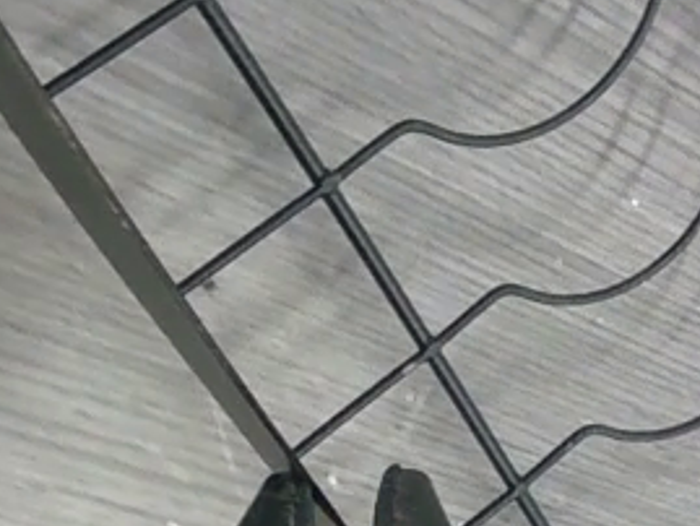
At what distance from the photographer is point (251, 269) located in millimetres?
207

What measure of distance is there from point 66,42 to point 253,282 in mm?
53

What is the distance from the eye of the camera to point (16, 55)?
0.602 feet

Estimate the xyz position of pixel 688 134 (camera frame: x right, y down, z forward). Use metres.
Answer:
(0.072, -0.027, 0.241)

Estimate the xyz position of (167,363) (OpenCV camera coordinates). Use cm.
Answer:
(-3.3, 1.8, 20.4)

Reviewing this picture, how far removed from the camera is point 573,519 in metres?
0.250

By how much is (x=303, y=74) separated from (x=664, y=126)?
8.2cm

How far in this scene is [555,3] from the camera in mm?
221

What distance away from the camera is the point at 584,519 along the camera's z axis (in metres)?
0.251

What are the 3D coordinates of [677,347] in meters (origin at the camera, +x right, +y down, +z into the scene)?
(0.074, 0.019, 0.252)

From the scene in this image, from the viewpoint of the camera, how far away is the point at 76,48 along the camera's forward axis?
7.37 inches

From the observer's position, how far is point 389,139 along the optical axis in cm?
21.1

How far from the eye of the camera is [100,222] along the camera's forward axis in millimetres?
194

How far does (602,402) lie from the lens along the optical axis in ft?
0.806

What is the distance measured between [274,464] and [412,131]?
0.069 m

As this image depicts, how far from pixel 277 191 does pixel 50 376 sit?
5.2 cm

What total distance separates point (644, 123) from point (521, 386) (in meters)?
0.060

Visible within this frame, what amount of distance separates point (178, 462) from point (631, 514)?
110 mm
